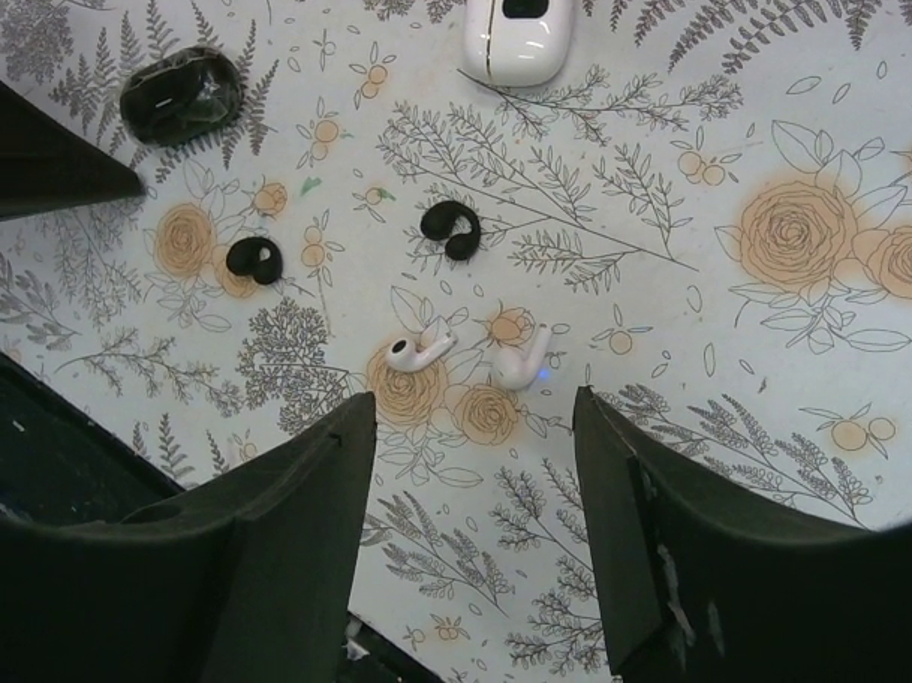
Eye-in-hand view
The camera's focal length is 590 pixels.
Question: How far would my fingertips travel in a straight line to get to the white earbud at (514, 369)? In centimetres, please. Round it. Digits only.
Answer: 9

